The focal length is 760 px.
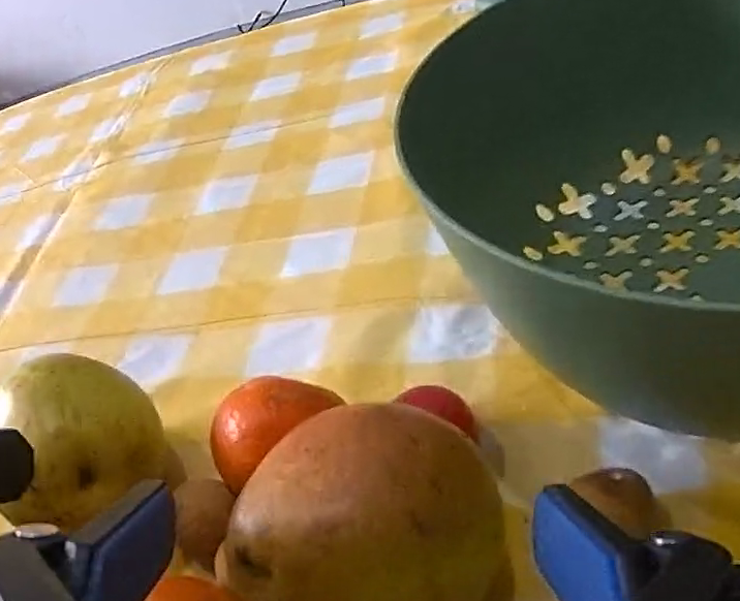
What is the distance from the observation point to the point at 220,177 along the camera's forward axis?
1.307 ft

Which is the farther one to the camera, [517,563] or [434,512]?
[517,563]

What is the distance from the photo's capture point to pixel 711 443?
20.4cm

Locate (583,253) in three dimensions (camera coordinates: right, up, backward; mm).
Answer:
(77, 17, -275)

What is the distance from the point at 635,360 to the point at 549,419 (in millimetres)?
69

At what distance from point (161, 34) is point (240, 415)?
174.5 cm

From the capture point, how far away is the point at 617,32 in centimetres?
27.5

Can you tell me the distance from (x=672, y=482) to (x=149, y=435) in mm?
154

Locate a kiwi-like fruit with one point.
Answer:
(617, 496)

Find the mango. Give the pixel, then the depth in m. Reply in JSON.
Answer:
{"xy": [369, 532], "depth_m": 0.156}

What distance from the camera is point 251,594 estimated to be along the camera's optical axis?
0.161 metres

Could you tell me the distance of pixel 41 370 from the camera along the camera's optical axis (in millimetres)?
225

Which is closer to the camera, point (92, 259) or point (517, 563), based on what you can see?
point (517, 563)

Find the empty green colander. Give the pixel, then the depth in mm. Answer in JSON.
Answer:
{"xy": [731, 196], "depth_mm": 273}

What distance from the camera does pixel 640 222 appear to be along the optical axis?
27.9 centimetres

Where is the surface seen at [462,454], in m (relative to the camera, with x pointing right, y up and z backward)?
(0.021, -0.035, -0.173)

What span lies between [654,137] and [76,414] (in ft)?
0.776

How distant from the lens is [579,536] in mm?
114

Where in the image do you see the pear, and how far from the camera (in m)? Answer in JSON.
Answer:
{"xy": [80, 434], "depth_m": 0.212}

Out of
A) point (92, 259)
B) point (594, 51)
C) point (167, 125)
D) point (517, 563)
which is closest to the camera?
point (517, 563)

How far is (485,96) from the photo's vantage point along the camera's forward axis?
260 mm
